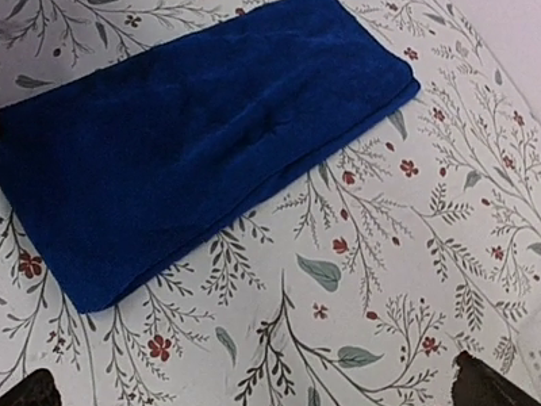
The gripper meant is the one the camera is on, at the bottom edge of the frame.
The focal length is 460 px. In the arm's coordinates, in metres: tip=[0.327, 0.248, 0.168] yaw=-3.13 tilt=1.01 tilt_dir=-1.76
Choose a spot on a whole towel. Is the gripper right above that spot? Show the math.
Whole towel: pixel (122, 167)
Going straight down, the gripper lands at: (171, 404)
Offset right in the picture: about -0.038 m
Offset up in the picture: about 0.140 m
Picture right, in the arm's axes = (cos(yaw), sin(yaw)) = (cos(-3.13), sin(-3.13)) = (-1.000, -0.012)
Picture up, in the arm's axes = (-sin(yaw), cos(yaw)) = (0.012, -1.000)
Move = offset right * picture right + offset up * picture up = -0.038 * (-1.000, -0.012) + 0.140 * (0.012, -1.000) = (0.040, -0.140) m
New position = tip + move = (0.327, 0.248) + (0.040, -0.140) = (0.367, 0.108) m
Length of the move = sqrt(0.040^2 + (-0.140)^2) = 0.146 m
Lined up (within 0.02 m)? 0.146 >= 0.02, so no
